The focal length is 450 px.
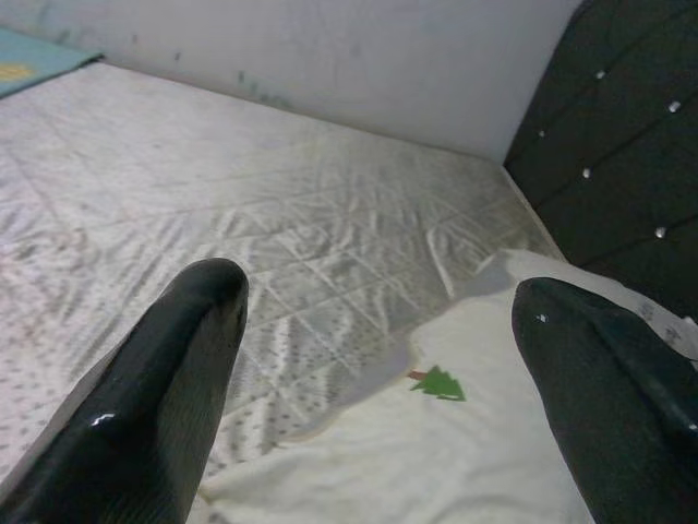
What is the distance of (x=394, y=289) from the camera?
0.740 meters

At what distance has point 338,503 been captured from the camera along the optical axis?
13.57 inches

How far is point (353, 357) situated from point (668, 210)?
0.584 meters

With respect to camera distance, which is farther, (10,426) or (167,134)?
(167,134)

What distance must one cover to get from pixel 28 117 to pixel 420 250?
81.5 cm

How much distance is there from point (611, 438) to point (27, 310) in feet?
2.035

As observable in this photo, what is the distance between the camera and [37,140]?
0.823 meters

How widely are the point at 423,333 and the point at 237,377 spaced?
0.728 ft

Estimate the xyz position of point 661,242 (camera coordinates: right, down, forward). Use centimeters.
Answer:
(50.8, -3.3, 74.7)

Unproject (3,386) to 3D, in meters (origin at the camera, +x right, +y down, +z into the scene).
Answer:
(-0.350, 0.123, 0.442)

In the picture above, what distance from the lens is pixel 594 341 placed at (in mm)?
73

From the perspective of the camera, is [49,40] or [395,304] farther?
[49,40]

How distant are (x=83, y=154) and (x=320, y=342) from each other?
59.3 cm

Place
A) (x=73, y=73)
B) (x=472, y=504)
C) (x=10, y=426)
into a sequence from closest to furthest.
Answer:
(x=472, y=504) < (x=10, y=426) < (x=73, y=73)

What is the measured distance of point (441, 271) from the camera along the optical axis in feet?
2.705

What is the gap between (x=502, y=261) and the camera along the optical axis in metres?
0.650

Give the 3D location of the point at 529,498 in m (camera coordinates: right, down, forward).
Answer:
(0.126, 0.171, 0.326)

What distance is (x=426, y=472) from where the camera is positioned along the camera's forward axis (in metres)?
0.340

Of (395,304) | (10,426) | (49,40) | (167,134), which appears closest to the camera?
(10,426)

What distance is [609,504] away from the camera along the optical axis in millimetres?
71

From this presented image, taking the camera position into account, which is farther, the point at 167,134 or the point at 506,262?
the point at 167,134

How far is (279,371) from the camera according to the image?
21.45 inches

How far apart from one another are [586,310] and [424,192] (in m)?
1.011
